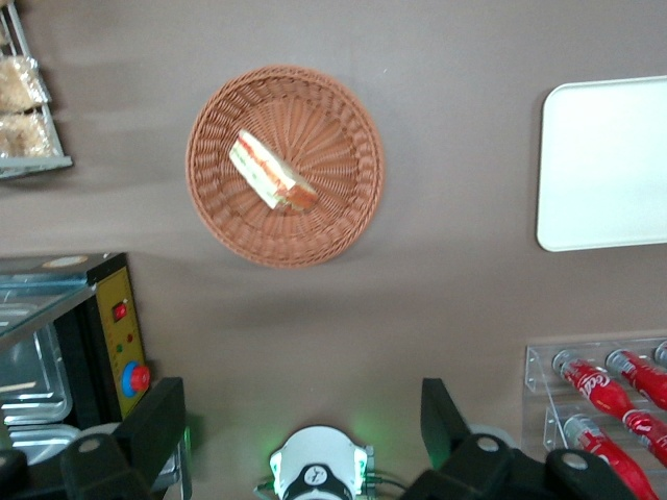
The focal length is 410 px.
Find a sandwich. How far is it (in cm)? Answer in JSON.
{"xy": [273, 172], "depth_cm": 54.6}
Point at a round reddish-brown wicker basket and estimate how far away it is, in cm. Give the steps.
Position in the image: (208, 198)
Endpoints: (285, 66), (285, 267)
Span in the image = 267 - 66 = 201 px
Actual span ≈ 29.1 cm
Distance from the camera = focal length * actual span / span in the image = 410 * 29.1 / 201 = 59.4 cm
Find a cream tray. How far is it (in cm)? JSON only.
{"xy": [604, 167], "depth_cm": 65.2}
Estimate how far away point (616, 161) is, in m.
0.65
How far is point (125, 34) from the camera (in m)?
0.60
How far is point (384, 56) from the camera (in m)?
0.61
